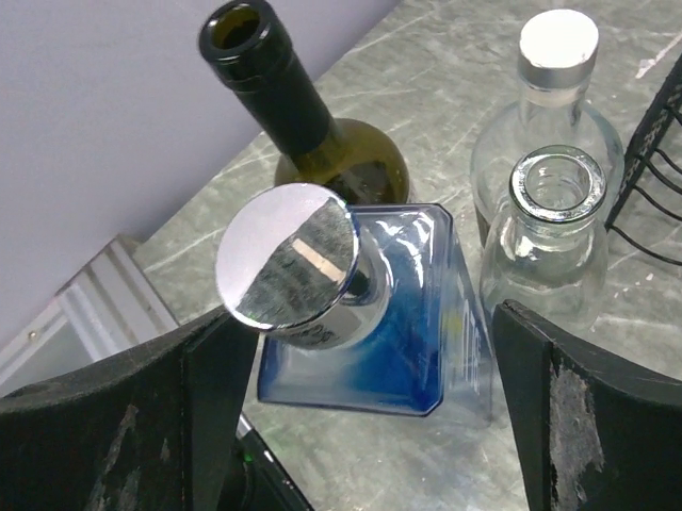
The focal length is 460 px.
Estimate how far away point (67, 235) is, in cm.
47.6
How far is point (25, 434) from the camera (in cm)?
5.8
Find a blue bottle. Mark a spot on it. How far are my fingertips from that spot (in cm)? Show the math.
Where the fingertips would meet: at (375, 311), depth ≈ 14.9 cm
Blue bottle: at (342, 276), depth ≈ 9.2 cm
Ahead = object depth − fingertip depth = 9.2 − 14.9 = -5.7 cm
Right of the fingertips ≈ -0.4 cm
Down from the fingertips ≈ -1.4 cm
Straight-line distance = √(ahead² + right² + down²) = √((-5.7)² + (-0.4)² + (-1.4)²) = 5.9 cm
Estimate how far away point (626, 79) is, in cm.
44.3
